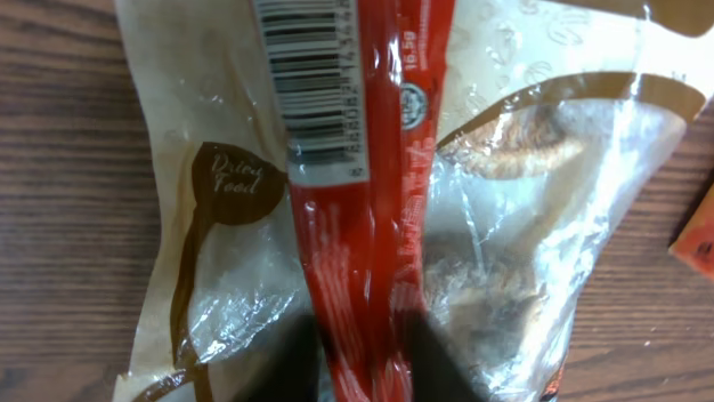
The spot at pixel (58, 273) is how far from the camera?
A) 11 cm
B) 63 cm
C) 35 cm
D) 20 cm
A) 11 cm

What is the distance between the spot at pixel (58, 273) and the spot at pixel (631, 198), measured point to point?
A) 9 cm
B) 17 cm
B) 17 cm

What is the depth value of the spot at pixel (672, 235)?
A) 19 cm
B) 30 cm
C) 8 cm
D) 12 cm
D) 12 cm

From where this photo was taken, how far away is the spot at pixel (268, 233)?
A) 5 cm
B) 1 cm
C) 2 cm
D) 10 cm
D) 10 cm

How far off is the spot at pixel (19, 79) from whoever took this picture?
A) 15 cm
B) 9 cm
B) 9 cm

